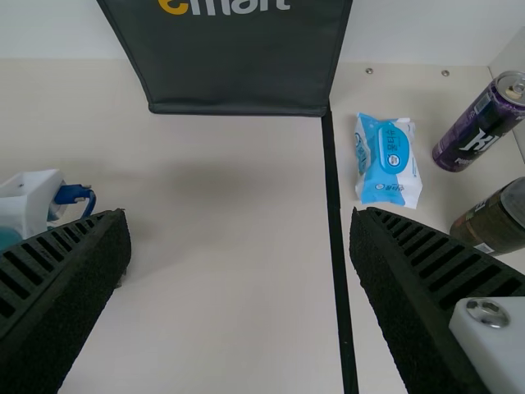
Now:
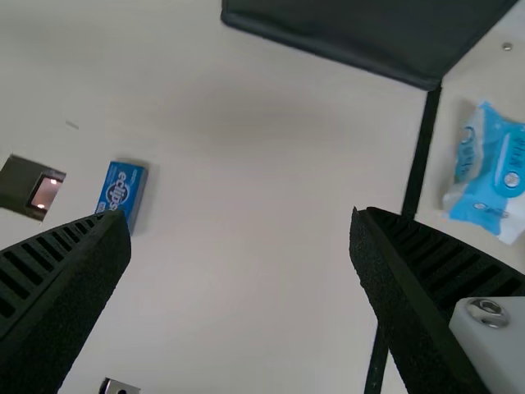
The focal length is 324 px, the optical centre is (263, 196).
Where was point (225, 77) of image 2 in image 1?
[164, 151]
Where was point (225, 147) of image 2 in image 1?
[177, 202]
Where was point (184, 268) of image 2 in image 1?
[166, 306]
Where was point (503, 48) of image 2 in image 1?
[366, 72]
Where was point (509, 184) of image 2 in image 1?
[393, 163]
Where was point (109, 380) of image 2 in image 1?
out of view
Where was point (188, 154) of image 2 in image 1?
[148, 216]
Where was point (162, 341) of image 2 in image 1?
[162, 374]
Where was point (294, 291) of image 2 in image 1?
[261, 298]
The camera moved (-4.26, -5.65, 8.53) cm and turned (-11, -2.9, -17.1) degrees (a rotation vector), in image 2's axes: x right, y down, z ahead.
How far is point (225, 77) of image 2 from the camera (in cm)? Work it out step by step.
Match in image 1: (164, 151)
Lens distortion: small
With the camera's turn undone = (164, 151) rotated by (11, 2.9, 17.1) degrees = (204, 61)
Parallax in x = 204 - 225 = -21 px
Pixels from centre = 204 - 263 = -59 px
Depth = (focal length * move right - pixels from centre * move ahead) / parallax = (324 * (-4.26) - (-59) * 8.53) / (-21) = (-1380.24 - (-503.27)) / (-21) = -876.97 / (-21) = 41.8 cm
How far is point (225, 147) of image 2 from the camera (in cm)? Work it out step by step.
Match in image 1: (177, 202)
Lens distortion: small
With the camera's turn undone = (177, 202) rotated by (11, 2.9, 17.1) degrees = (204, 117)
Parallax in y = 117 - 147 = -30 px
Pixels from centre = 117 - 196 = -79 px
Depth = (focal length * move down - pixels from centre * move ahead) / parallax = (324 * (-5.65) - (-79) * 8.53) / (-30) = (-1830.6 - (-673.87)) / (-30) = -1156.73 / (-30) = 38.6 cm
